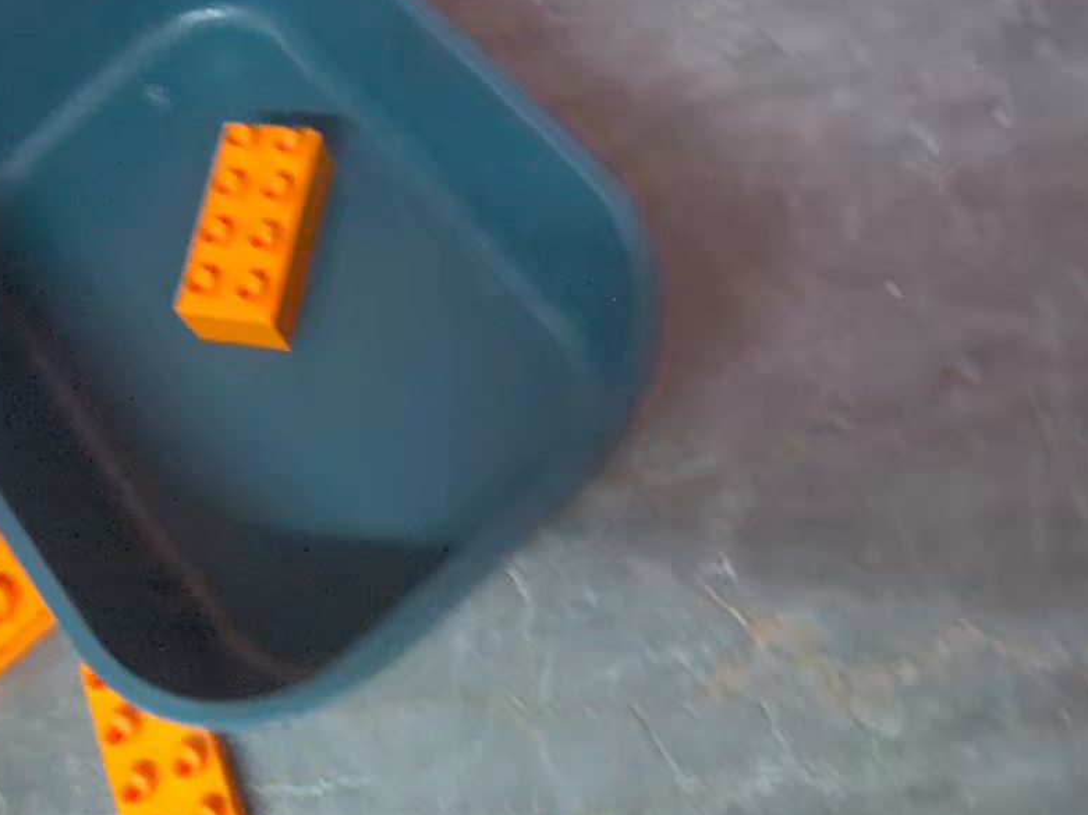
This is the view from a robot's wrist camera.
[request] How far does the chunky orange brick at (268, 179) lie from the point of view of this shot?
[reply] 29 centimetres.
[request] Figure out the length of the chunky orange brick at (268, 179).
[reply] 7 centimetres.
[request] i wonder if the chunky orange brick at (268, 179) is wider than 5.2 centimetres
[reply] No.
